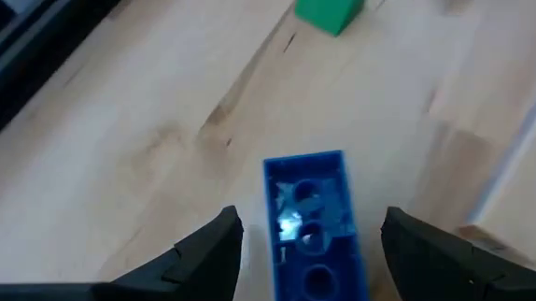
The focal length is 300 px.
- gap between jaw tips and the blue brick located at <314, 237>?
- 0.6 centimetres
